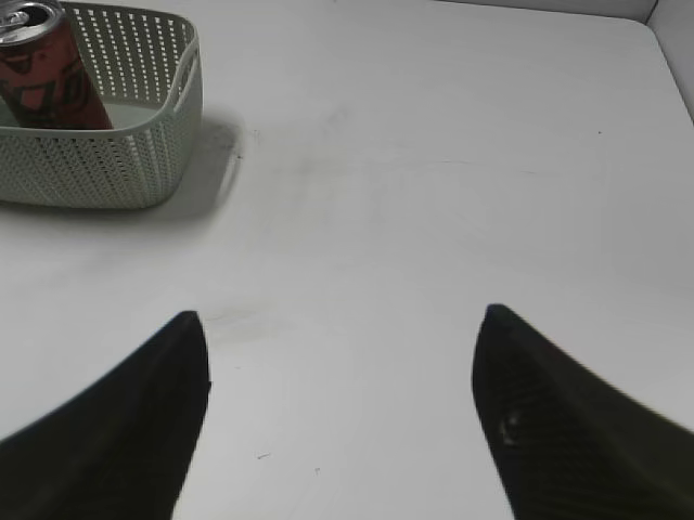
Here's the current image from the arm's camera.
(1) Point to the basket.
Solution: (x=119, y=163)
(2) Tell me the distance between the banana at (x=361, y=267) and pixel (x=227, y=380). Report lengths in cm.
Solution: Banana not visible
